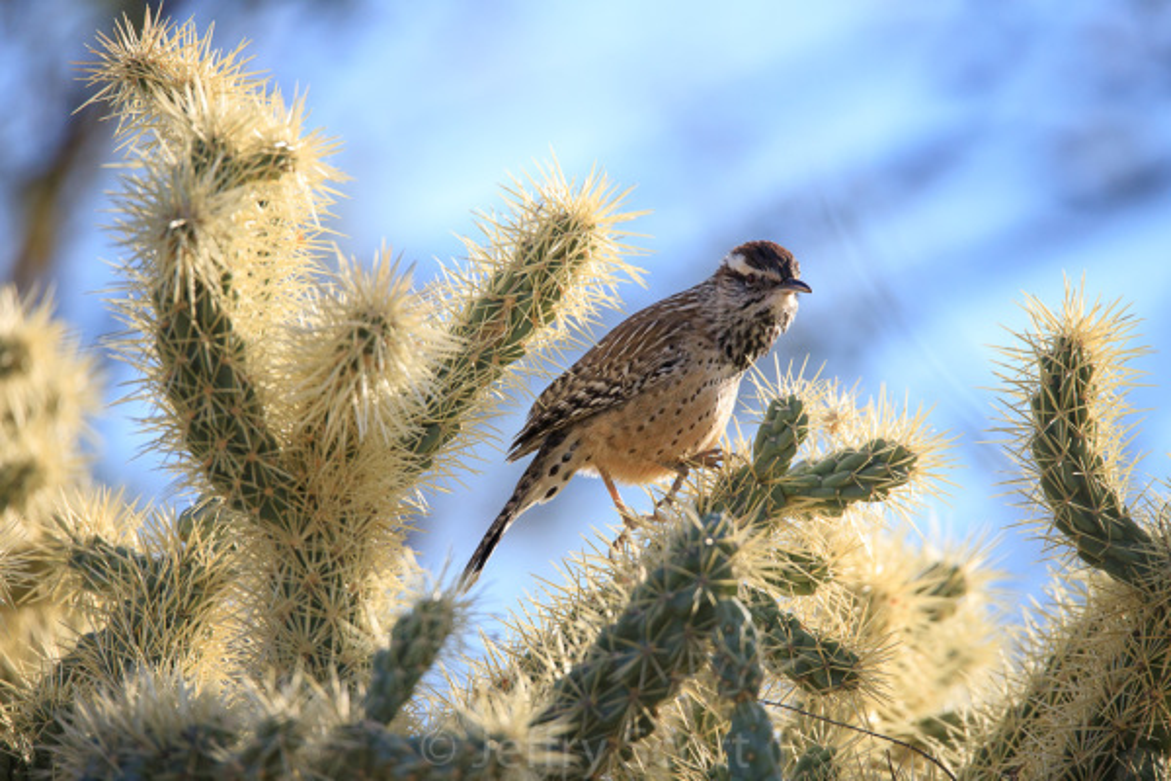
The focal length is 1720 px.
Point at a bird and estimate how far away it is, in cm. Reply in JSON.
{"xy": [652, 389], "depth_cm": 61.4}
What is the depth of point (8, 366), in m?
0.460
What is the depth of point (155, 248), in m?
0.427
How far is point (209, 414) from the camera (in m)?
0.436
